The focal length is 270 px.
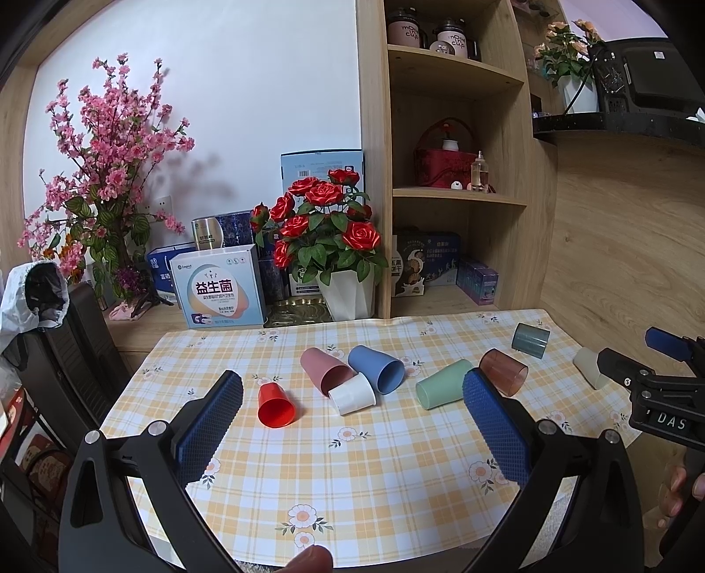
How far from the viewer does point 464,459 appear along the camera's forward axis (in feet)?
1.12

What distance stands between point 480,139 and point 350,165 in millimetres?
485

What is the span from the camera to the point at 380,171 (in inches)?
24.18

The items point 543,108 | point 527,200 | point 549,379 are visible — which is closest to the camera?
point 549,379

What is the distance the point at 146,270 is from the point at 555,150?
150.6 centimetres

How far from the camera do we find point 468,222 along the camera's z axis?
0.98m

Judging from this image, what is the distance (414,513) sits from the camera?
267 millimetres

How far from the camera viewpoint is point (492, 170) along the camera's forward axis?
751mm

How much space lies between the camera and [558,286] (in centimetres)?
65.8

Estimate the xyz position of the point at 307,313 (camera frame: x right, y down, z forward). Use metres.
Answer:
(-0.138, 0.066, 0.861)

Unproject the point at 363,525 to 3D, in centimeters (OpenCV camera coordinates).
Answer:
(1.6, 30.4, 25.8)

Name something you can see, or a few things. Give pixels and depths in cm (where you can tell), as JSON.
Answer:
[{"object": "dusty-pink cup", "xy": [325, 368], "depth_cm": 47.1}, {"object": "small white cup", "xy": [353, 393], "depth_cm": 43.5}, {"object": "red plastic cup", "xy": [276, 404]}, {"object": "blue cup", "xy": [378, 367], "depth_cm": 47.4}]

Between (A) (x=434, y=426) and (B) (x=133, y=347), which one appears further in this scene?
(B) (x=133, y=347)

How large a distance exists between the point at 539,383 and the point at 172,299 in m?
1.25

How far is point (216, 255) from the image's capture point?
0.70 meters

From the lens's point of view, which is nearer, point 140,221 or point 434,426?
point 434,426

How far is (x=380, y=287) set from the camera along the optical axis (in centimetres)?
72.1

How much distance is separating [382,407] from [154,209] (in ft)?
3.65
